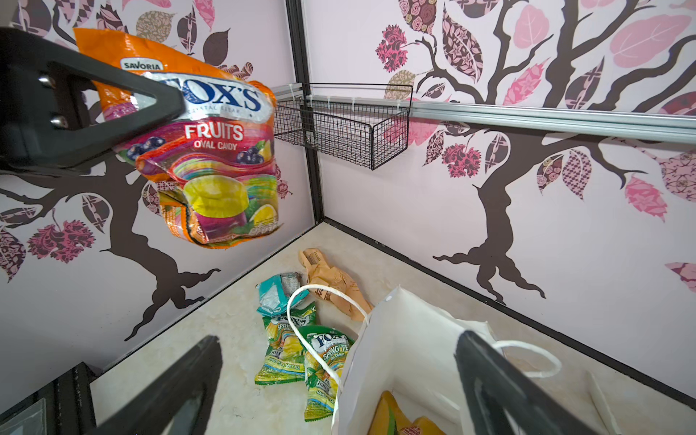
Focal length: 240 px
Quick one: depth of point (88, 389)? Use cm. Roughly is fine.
50 cm.
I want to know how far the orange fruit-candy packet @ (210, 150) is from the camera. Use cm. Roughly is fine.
18 cm.
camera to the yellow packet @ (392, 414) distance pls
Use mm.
395 mm.
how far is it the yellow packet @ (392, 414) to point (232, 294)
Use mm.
487 mm.
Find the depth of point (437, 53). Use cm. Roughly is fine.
50 cm.
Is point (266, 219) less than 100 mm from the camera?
Nope.
